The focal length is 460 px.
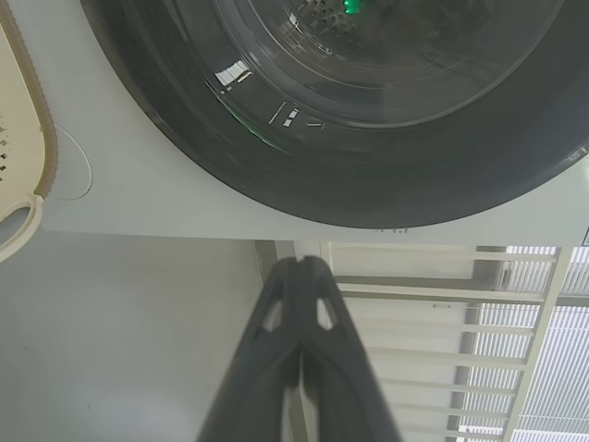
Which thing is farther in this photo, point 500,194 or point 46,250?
point 46,250

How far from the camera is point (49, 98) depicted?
446 mm

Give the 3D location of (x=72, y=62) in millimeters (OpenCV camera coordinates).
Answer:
(-207, -148, 417)

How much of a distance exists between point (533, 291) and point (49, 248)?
1.449m

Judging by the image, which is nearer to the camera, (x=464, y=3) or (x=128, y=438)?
(x=464, y=3)

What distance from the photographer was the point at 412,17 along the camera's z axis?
14.05 inches

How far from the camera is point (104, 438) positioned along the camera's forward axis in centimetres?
73.9

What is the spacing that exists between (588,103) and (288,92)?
0.237m

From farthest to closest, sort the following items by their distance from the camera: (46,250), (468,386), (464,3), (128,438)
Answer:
(468,386)
(128,438)
(46,250)
(464,3)

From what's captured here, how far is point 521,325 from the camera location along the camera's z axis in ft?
5.203

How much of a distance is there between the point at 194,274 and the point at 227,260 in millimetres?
212

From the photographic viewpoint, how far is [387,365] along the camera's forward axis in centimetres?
182.4

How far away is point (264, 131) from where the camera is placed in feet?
1.271

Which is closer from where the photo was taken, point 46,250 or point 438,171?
point 438,171

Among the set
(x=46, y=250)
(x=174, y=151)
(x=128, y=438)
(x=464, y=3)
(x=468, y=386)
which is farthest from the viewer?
(x=468, y=386)

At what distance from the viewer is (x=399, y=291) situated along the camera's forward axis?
161.8cm

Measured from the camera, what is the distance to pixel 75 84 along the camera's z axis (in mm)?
430

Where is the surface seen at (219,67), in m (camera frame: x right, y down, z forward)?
(-0.061, -0.128, 0.368)

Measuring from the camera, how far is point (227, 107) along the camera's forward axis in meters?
0.377

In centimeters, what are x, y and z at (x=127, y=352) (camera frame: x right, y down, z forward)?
(-28.6, 22.8, 80.2)

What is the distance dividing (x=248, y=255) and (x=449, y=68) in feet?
3.783

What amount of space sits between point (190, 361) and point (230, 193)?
0.683 m

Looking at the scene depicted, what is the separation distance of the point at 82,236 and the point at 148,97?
0.381 m
